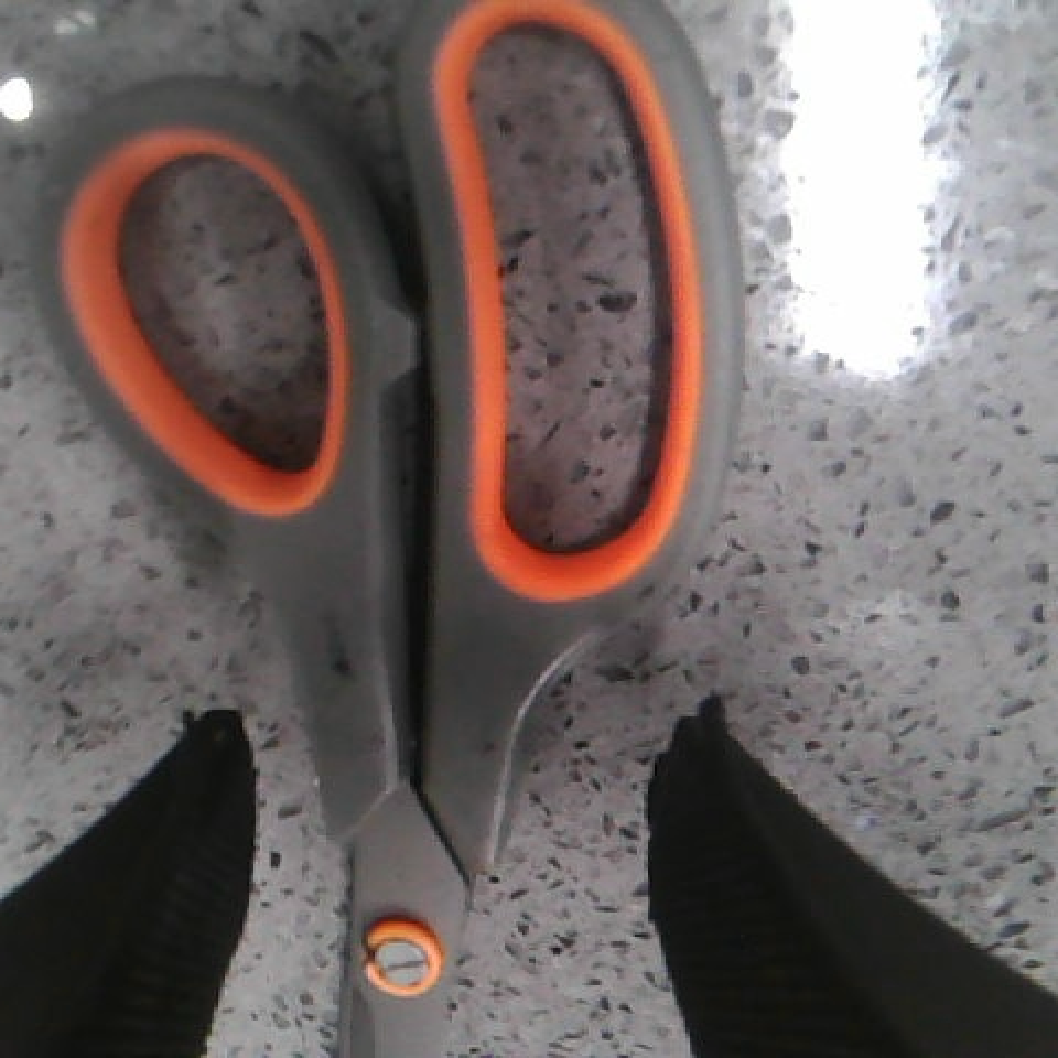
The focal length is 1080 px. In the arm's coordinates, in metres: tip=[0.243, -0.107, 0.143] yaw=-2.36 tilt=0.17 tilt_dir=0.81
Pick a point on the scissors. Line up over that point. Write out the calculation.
Scissors: pixel (426, 644)
Where the gripper would land: (475, 719)
Gap right in the image ≈ -0.007 m
Gap up in the image ≈ 0.007 m
Image right, in the arm's axes = (cos(yaw), sin(yaw)) = (cos(-2.36), sin(-2.36)) = (-0.710, -0.704)
Image up, in the arm's axes = (-sin(yaw), cos(yaw)) = (0.704, -0.710)
Move = gap right × image right + gap up × image up = -0.007 × (-0.710, -0.704) + 0.007 × (0.704, -0.710) = (0.010, 0.000) m
Goal = tip + move = (0.243, -0.107) + (0.010, 0.000) = (0.253, -0.107) m
Distance to move = √(0.010² + 0.000²) = 0.010 m
Lined up to begin with (within 0.02 m)? 0.010 < 0.02, so yes
